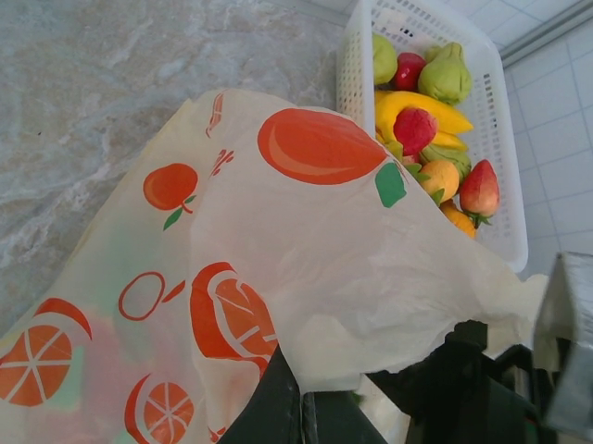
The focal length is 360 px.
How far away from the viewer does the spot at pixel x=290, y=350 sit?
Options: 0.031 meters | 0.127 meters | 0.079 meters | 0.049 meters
0.079 meters
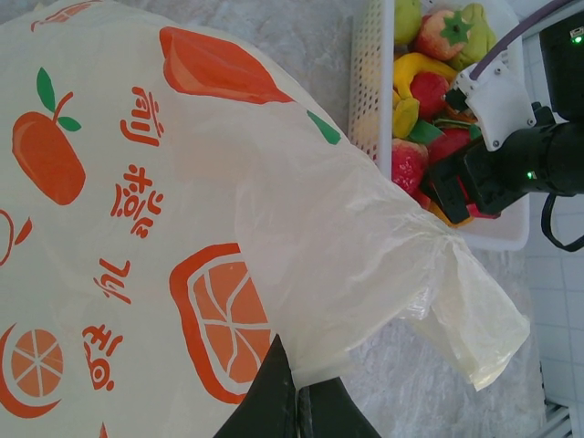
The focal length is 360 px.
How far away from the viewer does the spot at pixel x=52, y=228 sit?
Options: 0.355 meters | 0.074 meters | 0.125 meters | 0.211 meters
0.211 meters
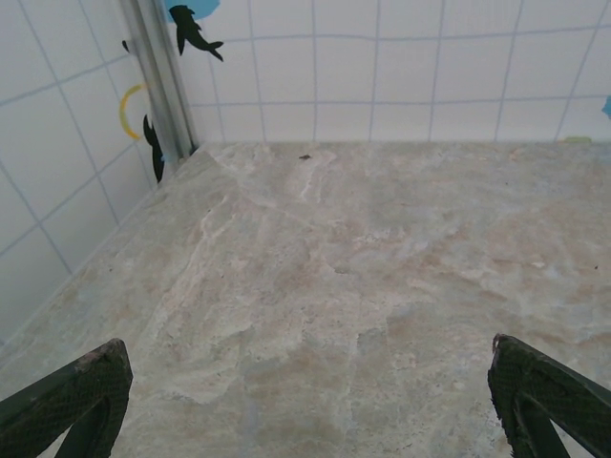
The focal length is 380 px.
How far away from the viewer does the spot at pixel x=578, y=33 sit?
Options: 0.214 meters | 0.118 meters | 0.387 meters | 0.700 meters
0.387 meters
